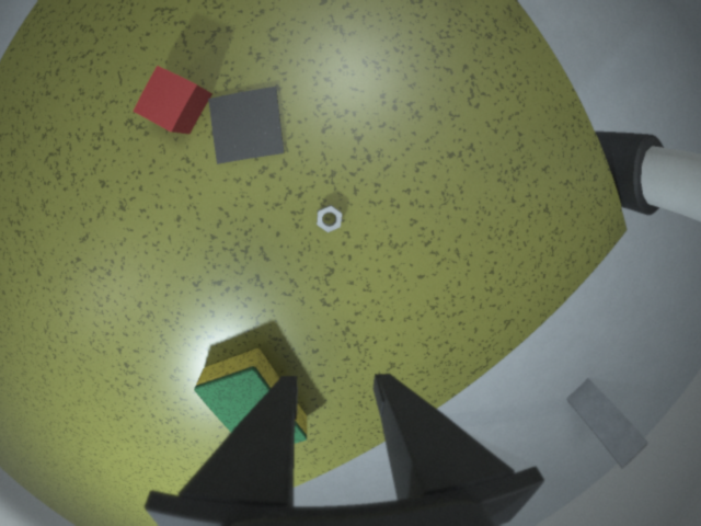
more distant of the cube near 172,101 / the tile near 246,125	the tile
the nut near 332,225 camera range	22 centimetres
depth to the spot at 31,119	15 centimetres
